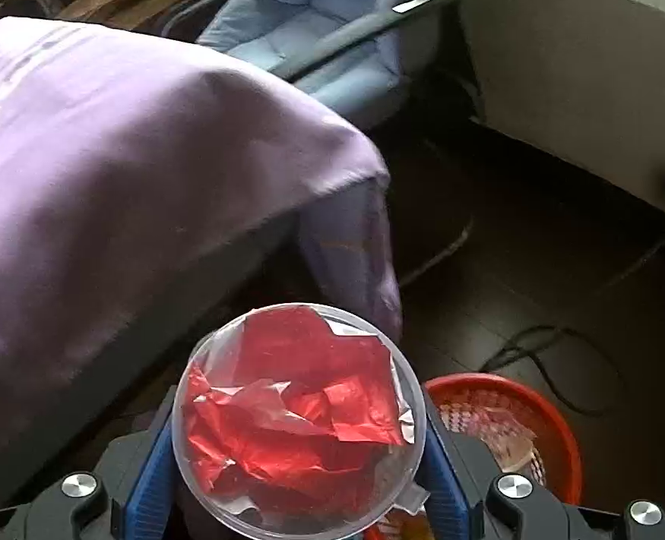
A straight line from the surface at (3, 345) to the surface at (601, 197) would be 111.4cm long.
Between the surface at (3, 345) and the surface at (527, 36), the more distant from the lens is the surface at (527, 36).
Depth-wise, of the surface at (601, 197) and the surface at (454, 58), the nearer is the surface at (454, 58).
The distance between the lens and the surface at (465, 469) is 8.4cm.
